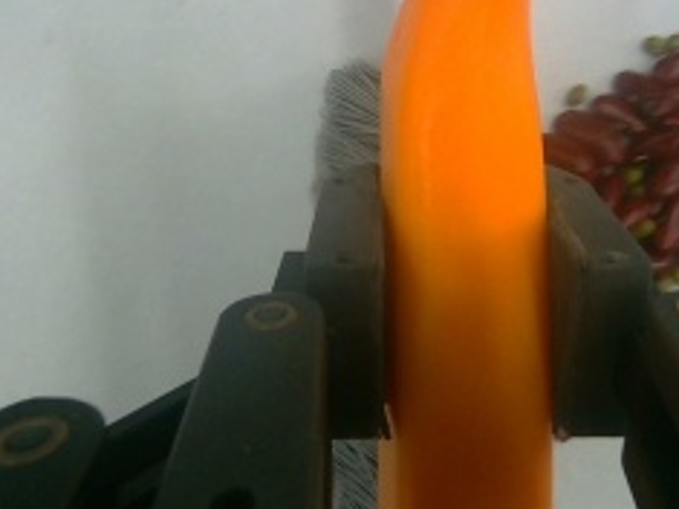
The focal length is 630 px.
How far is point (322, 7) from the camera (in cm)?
15.1
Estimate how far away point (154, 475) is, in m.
0.06
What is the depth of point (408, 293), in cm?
8.1
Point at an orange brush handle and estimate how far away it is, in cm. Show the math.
Position in the image: (466, 469)
Edges: (388, 225), (544, 225)
Apparent size = 544 - 388 = 156 px
Actual size ~ 2.0 cm
Depth = focal length * actual size / apparent size = 630 * 2.0 / 156 = 8.1 cm
